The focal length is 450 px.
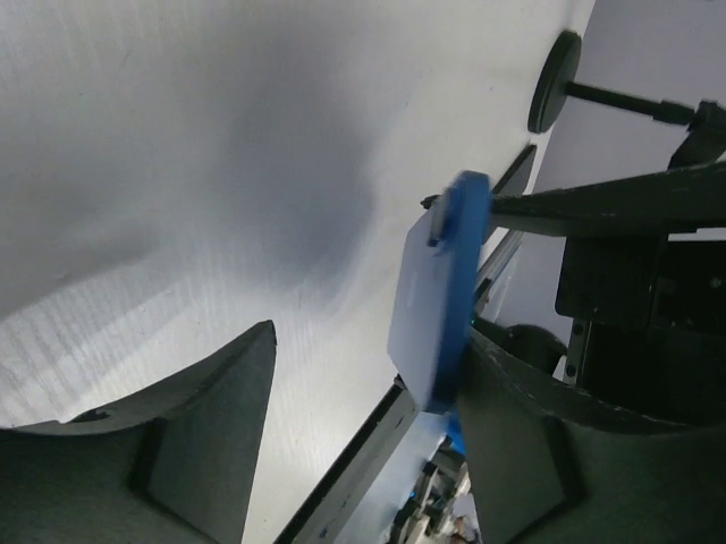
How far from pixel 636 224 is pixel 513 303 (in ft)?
2.711

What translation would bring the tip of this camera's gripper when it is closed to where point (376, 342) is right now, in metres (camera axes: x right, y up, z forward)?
(0.010, -0.034, 0.210)

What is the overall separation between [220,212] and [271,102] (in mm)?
42

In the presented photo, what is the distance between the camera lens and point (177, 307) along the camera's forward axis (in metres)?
0.154

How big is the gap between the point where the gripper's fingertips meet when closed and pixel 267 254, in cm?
6.1

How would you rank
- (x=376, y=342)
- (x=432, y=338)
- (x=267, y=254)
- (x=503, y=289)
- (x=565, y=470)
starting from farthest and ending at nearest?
(x=503, y=289), (x=376, y=342), (x=267, y=254), (x=432, y=338), (x=565, y=470)

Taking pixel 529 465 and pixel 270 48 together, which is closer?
pixel 529 465

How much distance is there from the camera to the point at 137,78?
111 millimetres

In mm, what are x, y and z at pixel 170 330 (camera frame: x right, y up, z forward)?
(-69, -18, 156)

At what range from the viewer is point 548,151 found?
2.405 ft

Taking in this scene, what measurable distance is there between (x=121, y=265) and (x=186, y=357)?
0.053 m

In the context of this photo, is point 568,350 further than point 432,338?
Yes

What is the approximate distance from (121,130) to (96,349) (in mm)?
65

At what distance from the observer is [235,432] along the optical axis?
10.6cm

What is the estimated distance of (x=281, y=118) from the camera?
161mm

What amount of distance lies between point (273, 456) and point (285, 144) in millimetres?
198

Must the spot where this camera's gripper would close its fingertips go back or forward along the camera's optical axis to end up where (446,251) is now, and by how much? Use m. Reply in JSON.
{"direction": "back", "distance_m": 0.022}

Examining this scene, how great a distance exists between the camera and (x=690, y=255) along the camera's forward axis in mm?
174

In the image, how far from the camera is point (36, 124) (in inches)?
3.78

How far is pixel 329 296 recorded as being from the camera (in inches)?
9.94

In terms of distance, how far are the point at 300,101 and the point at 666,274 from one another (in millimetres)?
160

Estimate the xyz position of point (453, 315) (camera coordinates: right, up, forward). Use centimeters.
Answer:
(2.3, -1.0, 11.9)

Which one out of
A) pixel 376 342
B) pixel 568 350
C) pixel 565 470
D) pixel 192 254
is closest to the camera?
pixel 565 470

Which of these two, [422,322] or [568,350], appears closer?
[422,322]

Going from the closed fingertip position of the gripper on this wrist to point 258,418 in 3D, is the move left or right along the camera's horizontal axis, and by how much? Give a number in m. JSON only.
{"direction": "left", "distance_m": 0.030}

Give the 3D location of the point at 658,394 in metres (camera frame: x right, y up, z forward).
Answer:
(0.111, -0.044, 0.166)

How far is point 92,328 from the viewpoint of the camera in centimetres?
12.8
